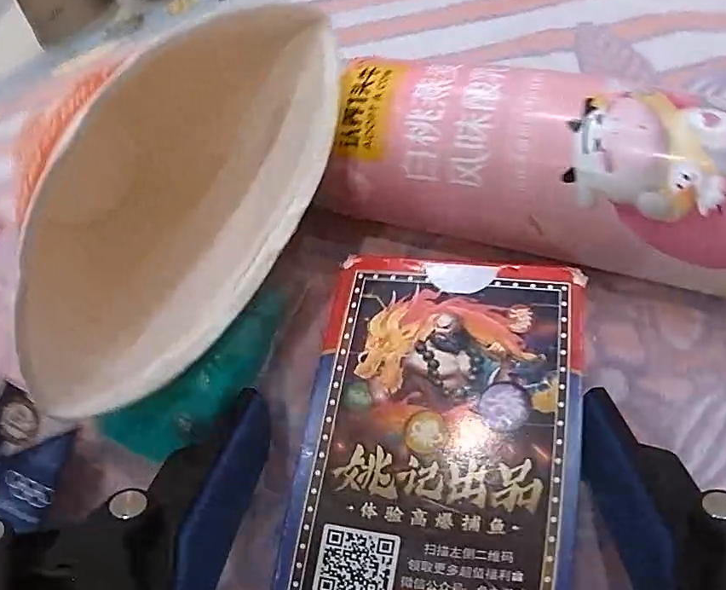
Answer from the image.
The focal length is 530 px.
Question: How far is the pink can at (600, 170) away from the green wrapper at (205, 390) (inches)? Format: JSON
Answer: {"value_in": 3.8}

Question: How far off is the spot at (337, 302) from whoever took this picture (inches)? Format: JSON
Answer: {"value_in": 4.5}

Question: Range to the green wrapper at (205, 390) (inches)? Format: JSON
Answer: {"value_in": 4.4}

Question: Where along the depth axis is the spot at (682, 395), counting from the camera (inches)? Format: JSON
Answer: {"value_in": 4.3}

Question: Range to the spot at (681, 110) (inches)? Format: JSON
Answer: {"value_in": 3.7}

Question: The spot at (291, 431): how much farther than the pink can at (600, 170) (inches)? Format: JSON
Answer: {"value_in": 1.1}

Question: What's the camera depth reading for the spot at (56, 411) (inches)? Format: JSON
Answer: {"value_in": 3.6}

